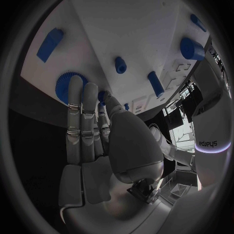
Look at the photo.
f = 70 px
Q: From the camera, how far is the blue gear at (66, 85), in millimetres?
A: 77
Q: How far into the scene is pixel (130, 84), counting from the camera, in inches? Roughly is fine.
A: 5
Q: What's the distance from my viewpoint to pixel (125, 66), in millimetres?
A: 65
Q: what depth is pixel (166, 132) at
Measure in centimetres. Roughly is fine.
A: 129
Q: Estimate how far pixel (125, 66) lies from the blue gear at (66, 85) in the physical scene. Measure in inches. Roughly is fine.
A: 3
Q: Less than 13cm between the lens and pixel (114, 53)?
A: yep
